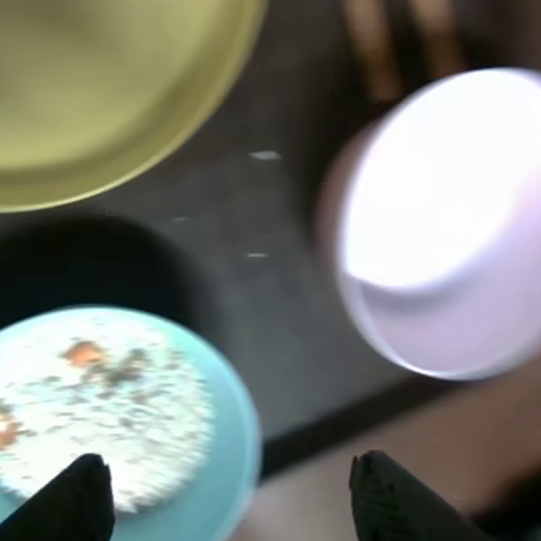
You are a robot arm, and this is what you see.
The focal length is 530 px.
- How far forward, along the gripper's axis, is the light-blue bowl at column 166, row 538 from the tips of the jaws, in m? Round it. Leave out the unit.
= 0.08
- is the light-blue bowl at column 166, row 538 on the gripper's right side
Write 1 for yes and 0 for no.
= 0
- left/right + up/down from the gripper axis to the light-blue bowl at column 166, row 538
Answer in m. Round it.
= 0.02 to the left, 0.11 down
